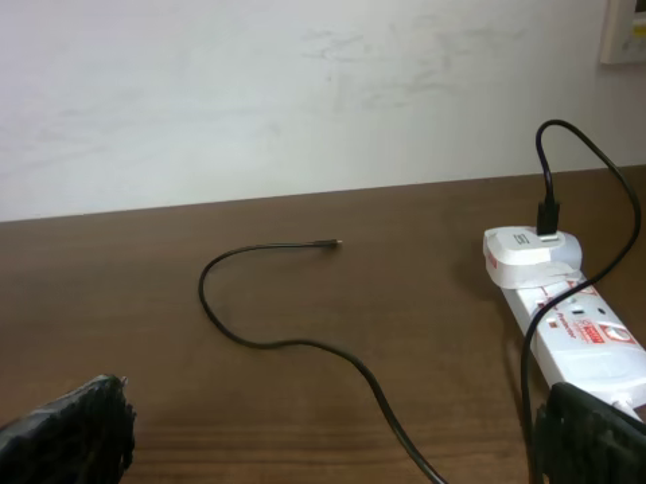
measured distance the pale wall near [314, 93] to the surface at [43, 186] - 0.414 m.
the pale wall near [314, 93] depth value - 0.561 m.
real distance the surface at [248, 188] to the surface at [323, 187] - 0.108 m.
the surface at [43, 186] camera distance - 0.640 m.
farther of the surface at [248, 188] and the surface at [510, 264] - The surface at [248, 188].
